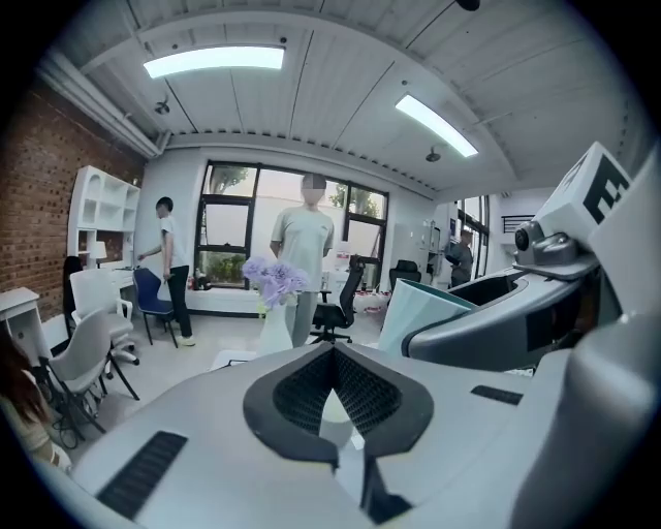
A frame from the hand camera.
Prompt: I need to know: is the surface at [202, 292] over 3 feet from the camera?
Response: yep

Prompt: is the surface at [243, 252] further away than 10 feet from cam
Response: nope

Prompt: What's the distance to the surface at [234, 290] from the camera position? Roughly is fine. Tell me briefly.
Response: 8 feet or so.

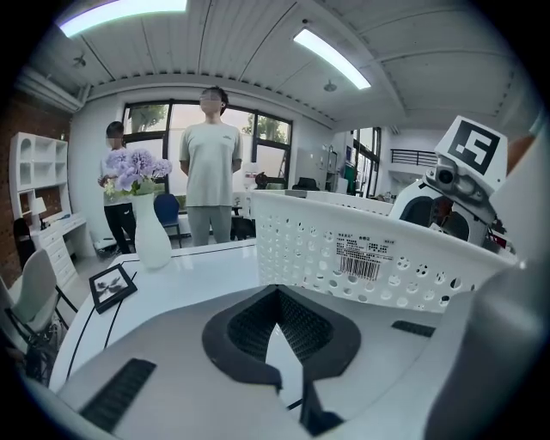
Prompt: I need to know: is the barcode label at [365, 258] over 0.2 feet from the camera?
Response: yep

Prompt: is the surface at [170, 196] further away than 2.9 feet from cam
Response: yep

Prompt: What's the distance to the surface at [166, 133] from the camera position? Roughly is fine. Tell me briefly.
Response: 5 feet or so.

